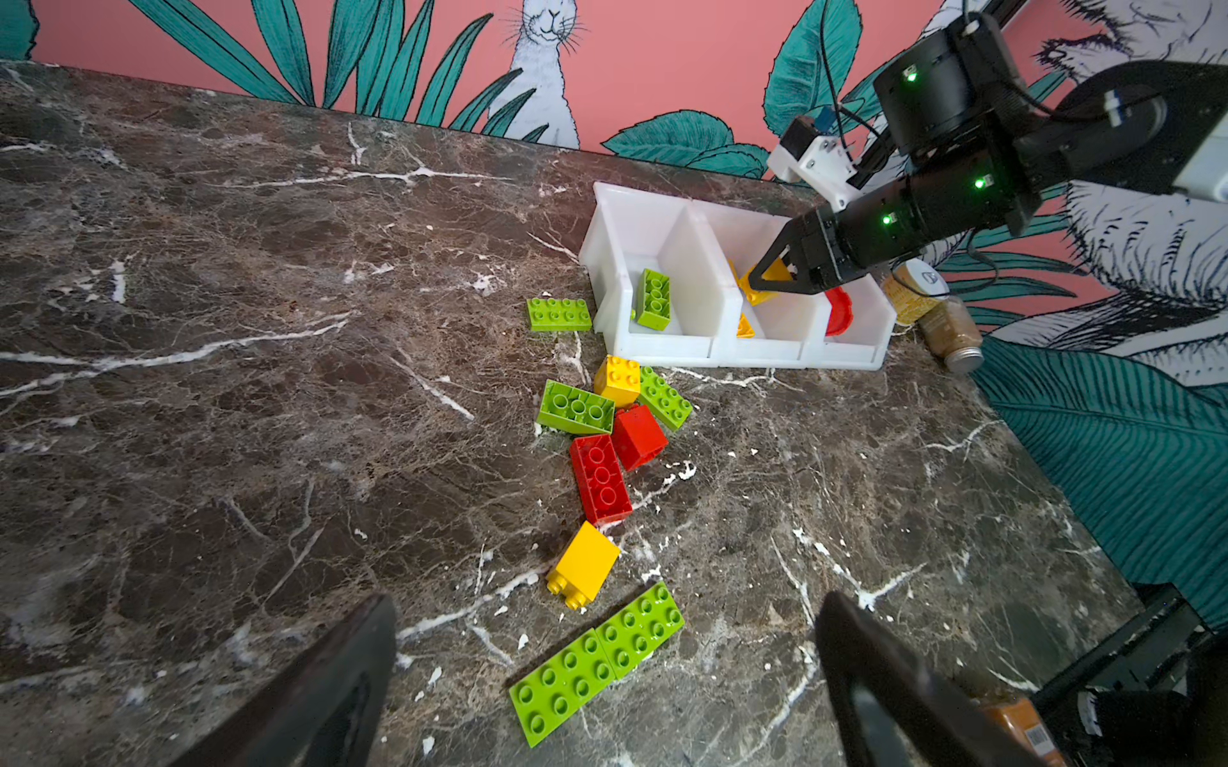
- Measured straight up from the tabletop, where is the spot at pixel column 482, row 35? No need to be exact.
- Approx. 4 inches
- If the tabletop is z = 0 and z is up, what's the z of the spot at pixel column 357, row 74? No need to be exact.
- Approx. 1 inch
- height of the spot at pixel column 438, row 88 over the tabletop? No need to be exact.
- Approx. 1 inch
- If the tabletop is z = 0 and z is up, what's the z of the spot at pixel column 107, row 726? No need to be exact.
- Approx. 0 inches
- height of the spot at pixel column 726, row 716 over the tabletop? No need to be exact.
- Approx. 0 inches
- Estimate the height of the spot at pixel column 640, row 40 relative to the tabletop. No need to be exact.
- Approx. 5 inches
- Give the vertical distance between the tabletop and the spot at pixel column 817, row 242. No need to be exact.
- Approx. 6 inches
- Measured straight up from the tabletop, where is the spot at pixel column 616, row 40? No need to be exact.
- Approx. 5 inches
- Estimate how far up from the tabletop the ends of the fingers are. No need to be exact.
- Approx. 9 inches
